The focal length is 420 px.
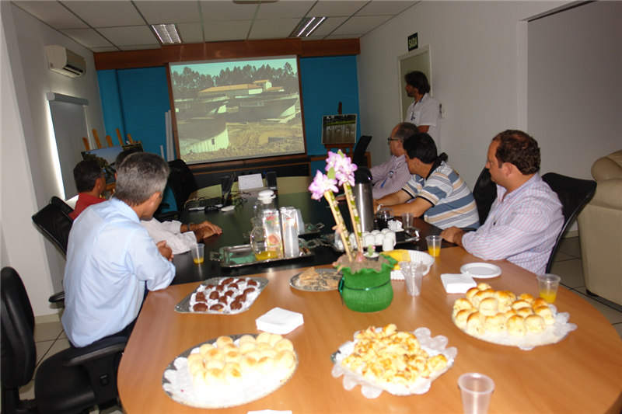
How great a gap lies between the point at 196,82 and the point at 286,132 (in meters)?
1.74

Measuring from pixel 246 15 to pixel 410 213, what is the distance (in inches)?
161

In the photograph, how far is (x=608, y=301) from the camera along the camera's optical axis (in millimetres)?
3031

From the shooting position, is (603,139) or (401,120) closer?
(603,139)

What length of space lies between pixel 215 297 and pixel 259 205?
50.1 inches

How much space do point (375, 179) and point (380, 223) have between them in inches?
90.8

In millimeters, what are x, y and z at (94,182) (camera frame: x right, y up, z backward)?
(-1618, 186, -3105)

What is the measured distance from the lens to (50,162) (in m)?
4.27

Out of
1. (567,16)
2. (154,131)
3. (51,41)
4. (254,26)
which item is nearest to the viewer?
(567,16)

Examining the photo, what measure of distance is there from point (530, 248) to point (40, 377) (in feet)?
6.98

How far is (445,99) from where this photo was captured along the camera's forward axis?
4.97m

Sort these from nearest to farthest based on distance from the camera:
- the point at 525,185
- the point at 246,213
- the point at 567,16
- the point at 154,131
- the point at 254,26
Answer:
the point at 525,185 < the point at 246,213 < the point at 567,16 < the point at 254,26 < the point at 154,131

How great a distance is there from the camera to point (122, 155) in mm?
3297

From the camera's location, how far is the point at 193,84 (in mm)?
7039

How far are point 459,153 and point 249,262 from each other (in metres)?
3.67

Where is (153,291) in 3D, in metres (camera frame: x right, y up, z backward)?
(-0.65, -0.35, -1.72)

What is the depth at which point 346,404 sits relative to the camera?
3.14 feet

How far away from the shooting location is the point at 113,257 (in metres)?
1.59

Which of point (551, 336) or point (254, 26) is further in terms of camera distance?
point (254, 26)

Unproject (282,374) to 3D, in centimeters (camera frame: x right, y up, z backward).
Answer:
(-7, -42, -105)

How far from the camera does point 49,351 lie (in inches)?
117

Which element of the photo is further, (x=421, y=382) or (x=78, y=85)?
(x=78, y=85)

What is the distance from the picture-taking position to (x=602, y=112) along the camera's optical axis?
4.34 m
